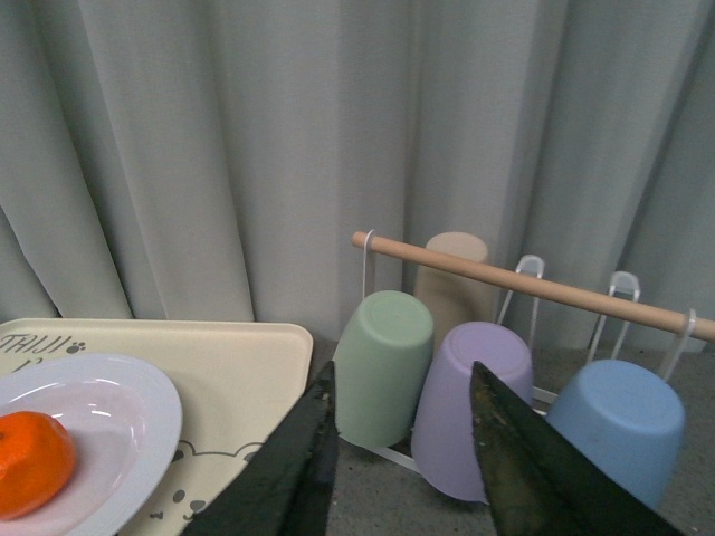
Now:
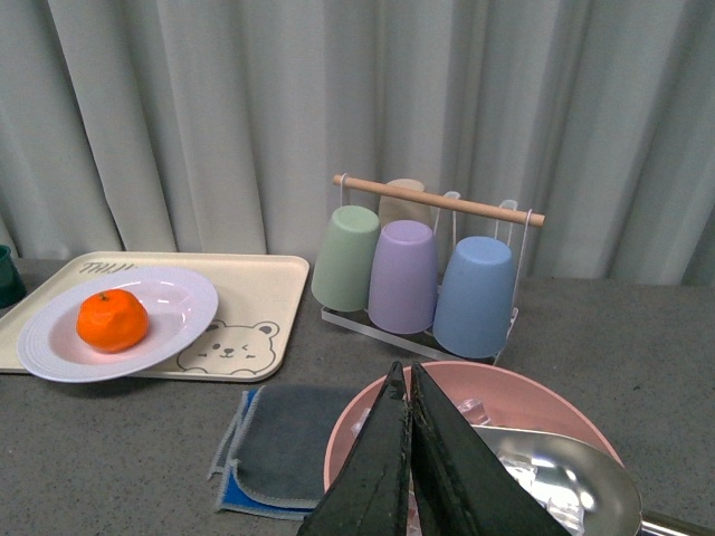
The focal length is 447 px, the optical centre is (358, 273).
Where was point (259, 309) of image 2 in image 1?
[244, 418]
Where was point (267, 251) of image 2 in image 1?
[255, 317]
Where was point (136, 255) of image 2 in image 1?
[75, 323]
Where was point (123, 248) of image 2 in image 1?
[57, 314]
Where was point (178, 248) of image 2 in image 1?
[133, 312]
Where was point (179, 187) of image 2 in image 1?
[129, 235]
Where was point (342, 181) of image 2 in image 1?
[366, 243]
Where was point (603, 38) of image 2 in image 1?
out of view
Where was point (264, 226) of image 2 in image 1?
[249, 285]
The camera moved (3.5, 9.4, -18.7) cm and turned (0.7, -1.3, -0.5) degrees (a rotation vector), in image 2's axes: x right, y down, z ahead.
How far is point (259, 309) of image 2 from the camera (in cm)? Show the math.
Match in image 1: (244, 418)
Lens distortion: small
With the camera's turn undone = (244, 418) rotated by (-0.7, 1.3, 0.5) degrees = (253, 422)
Disparity in y = 422 − 309 = 113 px
Pixels from centre = 422 − 273 = 149 px
Depth = (focal length × move down − pixels from centre × move ahead) / disparity = (447 × 9.4 − 149 × (-18.7)) / 113 = (4201.8 − (-2786.3)) / 113 = 6988.1 / 113 = 61.8 cm
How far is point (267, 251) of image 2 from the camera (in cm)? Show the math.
Match in image 1: (255, 317)
Lens distortion: small
With the camera's turn undone = (255, 317) rotated by (-0.7, 1.3, 0.5) degrees = (265, 321)
Disparity in y = 321 − 251 = 70 px
Pixels from centre = 321 − 273 = 48 px
Depth = (focal length × move down − pixels from centre × move ahead) / disparity = (447 × 9.4 − 48 × (-18.7)) / 70 = (4201.8 − (-897.6)) / 70 = 5099.4 / 70 = 72.8 cm
